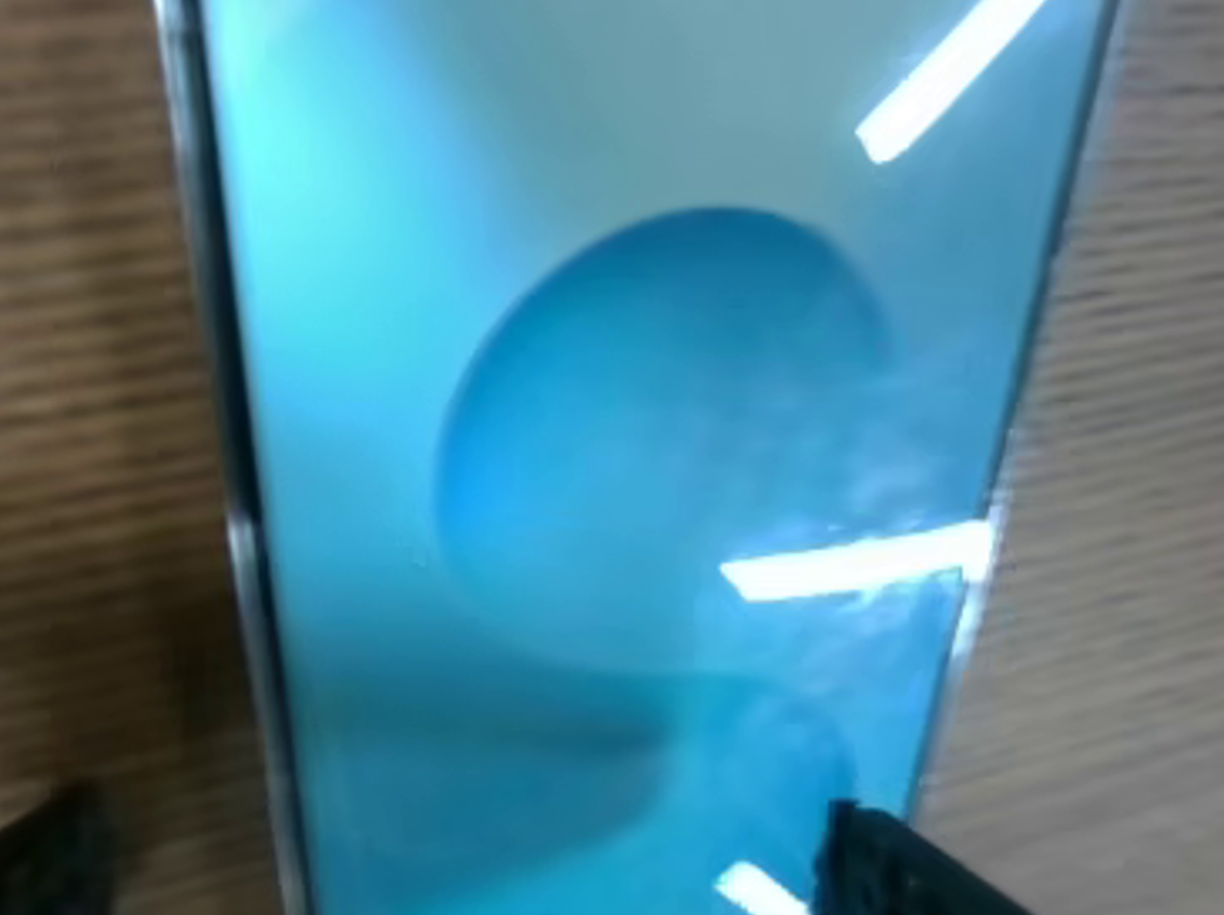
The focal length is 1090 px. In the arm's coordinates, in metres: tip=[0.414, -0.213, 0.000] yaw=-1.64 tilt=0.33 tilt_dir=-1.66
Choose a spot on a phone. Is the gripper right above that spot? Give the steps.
Phone: at (632, 118)
Going straight down, the gripper lands at: (446, 802)
Gap right in the picture ≈ 0.013 m
Gap up in the picture ≈ 0.061 m
Picture right, in the arm's axes = (cos(yaw), sin(yaw)) = (cos(-1.64), sin(-1.64)) = (-0.069, -0.998)
Picture up, in the arm's axes = (-sin(yaw), cos(yaw)) = (0.998, -0.069)
Move = gap right × picture right + gap up × picture up = 0.013 × (-0.069, -0.998) + 0.061 × (0.998, -0.069) = (0.060, -0.017) m
Goal = tip + move = (0.414, -0.213) + (0.060, -0.017) = (0.474, -0.230) m
Distance to move = √(0.060² + (-0.017)²) = 0.062 m
Lined up (within 0.02 m)? 0.062 ≥ 0.02, so no
